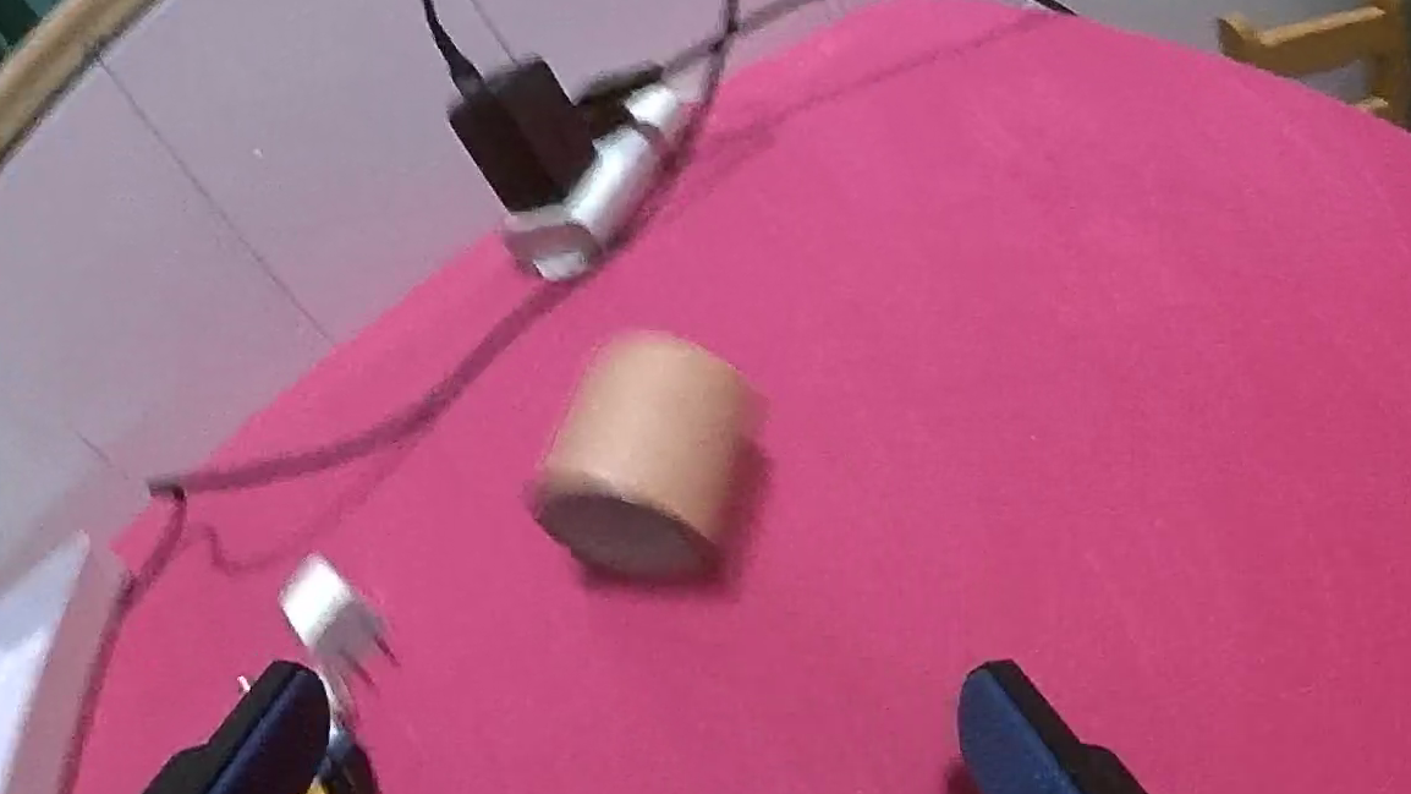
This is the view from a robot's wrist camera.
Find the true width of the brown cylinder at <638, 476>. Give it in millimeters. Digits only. 47
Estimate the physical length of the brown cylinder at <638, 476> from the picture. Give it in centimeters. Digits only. 6.7
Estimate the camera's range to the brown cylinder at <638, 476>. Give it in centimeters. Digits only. 17.7
